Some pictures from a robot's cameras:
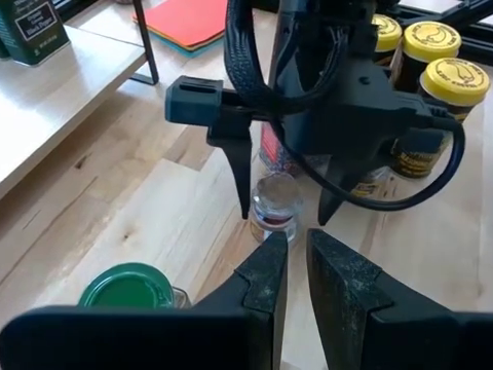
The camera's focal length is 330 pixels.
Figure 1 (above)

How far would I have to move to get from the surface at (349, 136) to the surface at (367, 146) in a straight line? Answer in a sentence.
It comes to 0.5 inches.
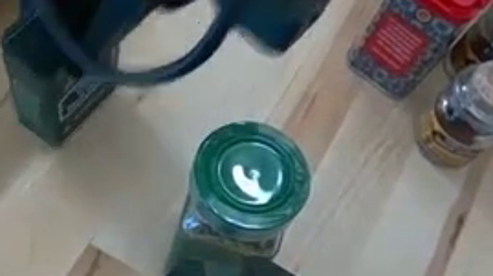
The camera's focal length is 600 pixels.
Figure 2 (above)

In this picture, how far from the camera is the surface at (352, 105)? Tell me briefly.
Looks like 15.1 inches.
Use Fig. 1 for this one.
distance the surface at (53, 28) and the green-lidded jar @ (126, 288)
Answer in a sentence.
My estimate is 13.2 inches.
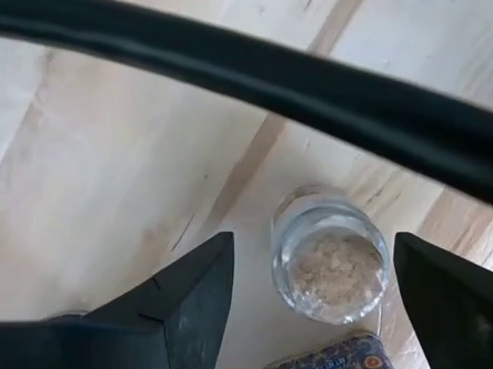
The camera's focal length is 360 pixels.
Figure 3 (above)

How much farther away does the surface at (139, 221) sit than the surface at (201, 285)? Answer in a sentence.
The surface at (139, 221) is 3.7 inches farther back.
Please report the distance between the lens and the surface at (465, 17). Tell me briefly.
Looks like 5.7 inches.
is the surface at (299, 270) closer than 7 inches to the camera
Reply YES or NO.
YES.
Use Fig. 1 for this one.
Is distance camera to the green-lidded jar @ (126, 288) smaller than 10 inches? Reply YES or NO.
YES.
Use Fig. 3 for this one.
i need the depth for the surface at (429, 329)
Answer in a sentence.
It's about 3.2 inches away.
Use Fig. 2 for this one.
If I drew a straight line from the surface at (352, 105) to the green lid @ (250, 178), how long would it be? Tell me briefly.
Just about 6.9 inches.
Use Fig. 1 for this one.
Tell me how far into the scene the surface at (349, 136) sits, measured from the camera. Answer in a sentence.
I'd estimate 6.6 inches.
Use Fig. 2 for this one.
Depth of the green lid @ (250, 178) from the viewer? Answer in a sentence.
The depth is 8.8 inches.
